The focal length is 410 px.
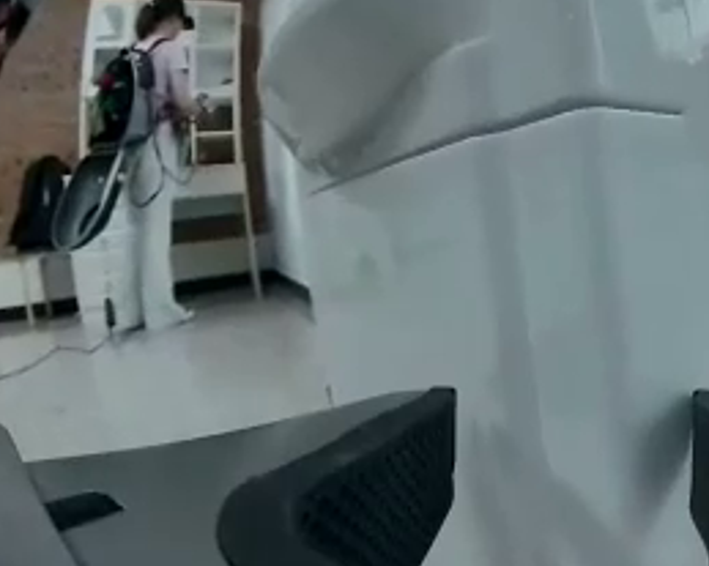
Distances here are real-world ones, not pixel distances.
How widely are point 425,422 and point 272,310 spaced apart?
2.059 meters

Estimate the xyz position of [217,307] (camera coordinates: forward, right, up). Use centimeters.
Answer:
(240.2, -72.4, -13.7)

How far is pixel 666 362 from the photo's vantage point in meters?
0.079

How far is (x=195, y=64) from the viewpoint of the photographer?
8.814 feet

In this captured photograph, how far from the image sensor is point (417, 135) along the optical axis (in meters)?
0.114

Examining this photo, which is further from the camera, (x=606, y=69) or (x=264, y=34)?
(x=264, y=34)

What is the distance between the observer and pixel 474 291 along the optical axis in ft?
0.346

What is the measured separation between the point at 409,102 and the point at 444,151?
2.2cm

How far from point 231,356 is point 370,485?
1.455 m

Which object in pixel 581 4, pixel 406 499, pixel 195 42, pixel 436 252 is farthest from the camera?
pixel 195 42

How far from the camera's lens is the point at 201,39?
2.661 metres

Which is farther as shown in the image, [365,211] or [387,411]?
[365,211]

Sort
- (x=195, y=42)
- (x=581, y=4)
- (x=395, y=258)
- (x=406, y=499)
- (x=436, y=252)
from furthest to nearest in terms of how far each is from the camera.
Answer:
(x=195, y=42) → (x=395, y=258) → (x=436, y=252) → (x=406, y=499) → (x=581, y=4)

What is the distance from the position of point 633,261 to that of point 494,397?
53mm

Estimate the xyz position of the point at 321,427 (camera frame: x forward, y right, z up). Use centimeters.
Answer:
(8.6, -0.7, -2.8)

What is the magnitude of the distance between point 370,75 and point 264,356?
1343 millimetres

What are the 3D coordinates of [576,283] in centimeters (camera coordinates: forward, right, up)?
(7.8, 4.4, -0.1)

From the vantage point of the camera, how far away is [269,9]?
8.149 feet

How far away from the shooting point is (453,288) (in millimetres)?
113

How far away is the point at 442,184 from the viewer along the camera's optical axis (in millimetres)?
108

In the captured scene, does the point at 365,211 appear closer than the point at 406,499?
No

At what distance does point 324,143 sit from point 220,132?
291.7cm

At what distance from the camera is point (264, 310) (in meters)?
2.129
